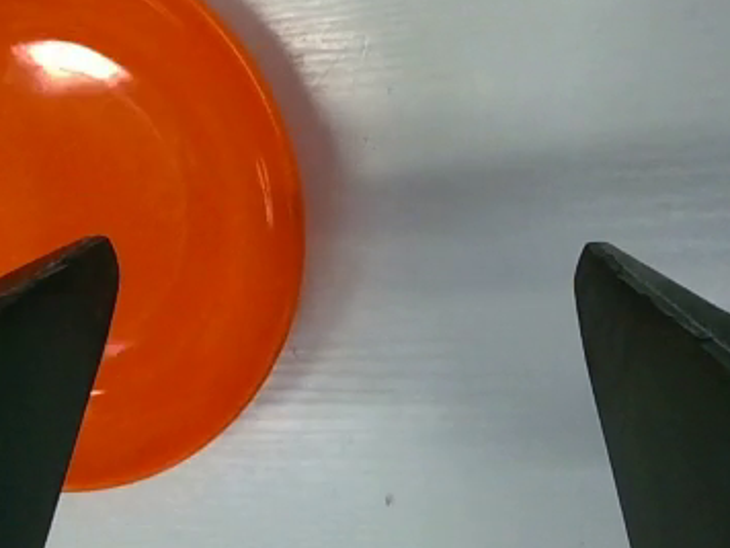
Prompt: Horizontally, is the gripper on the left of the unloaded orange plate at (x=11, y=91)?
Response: No.

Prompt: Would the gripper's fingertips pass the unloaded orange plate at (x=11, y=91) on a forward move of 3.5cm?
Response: No.

